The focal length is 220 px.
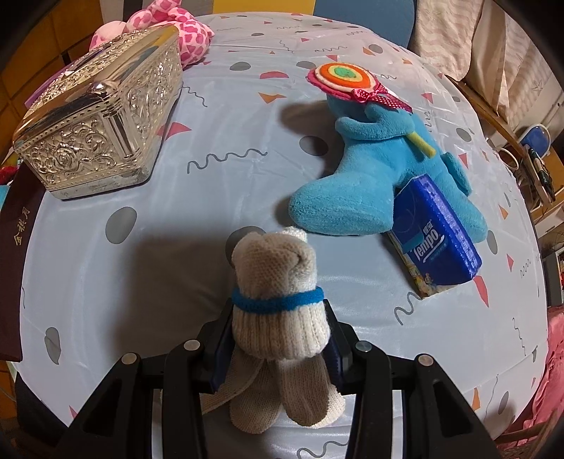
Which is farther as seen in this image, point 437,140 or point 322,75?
point 437,140

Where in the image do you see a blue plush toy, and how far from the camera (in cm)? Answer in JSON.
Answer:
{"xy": [381, 176], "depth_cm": 12.2}

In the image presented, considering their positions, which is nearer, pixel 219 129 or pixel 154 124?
pixel 154 124

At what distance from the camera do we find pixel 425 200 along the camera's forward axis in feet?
0.347

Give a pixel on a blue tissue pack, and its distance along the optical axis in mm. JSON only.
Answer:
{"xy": [437, 243], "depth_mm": 105}

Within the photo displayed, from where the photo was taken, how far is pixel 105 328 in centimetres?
10.4

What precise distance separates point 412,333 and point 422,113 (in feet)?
1.046

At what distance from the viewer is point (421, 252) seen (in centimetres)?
12.0

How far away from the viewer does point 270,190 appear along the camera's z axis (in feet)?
0.511

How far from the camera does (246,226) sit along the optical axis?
5.61 inches

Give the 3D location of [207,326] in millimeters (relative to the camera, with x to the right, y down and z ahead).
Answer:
(-31, 36, 90)

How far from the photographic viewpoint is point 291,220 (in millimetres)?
148

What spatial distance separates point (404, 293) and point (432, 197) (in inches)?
2.78

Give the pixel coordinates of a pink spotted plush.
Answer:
[183,35]

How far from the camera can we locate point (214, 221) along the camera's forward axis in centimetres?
14.2

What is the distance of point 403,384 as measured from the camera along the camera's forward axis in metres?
0.061

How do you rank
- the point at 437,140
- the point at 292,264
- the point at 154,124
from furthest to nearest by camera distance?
the point at 437,140 > the point at 154,124 > the point at 292,264

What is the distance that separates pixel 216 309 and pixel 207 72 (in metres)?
0.304

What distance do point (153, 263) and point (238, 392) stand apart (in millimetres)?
94

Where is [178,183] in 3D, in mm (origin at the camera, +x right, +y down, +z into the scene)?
(-76, -49, 150)

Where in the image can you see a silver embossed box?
[102,123]
